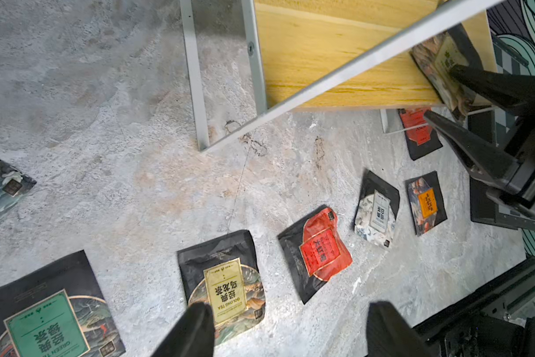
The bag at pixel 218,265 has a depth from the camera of 11.7 in.
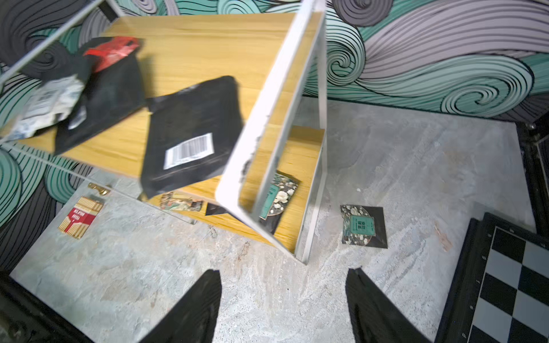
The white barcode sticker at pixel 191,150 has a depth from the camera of 5.2 in.
